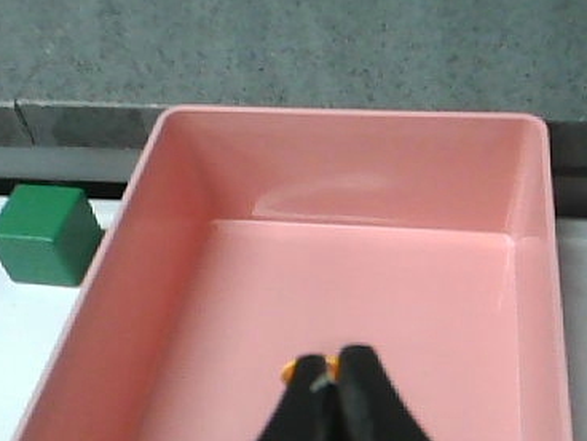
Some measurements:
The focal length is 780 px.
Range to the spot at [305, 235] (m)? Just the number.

0.546

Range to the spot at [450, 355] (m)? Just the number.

0.468

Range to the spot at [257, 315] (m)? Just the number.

0.503

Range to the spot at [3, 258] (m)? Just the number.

0.532

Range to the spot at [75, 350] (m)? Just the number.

0.394

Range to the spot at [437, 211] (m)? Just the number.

0.520

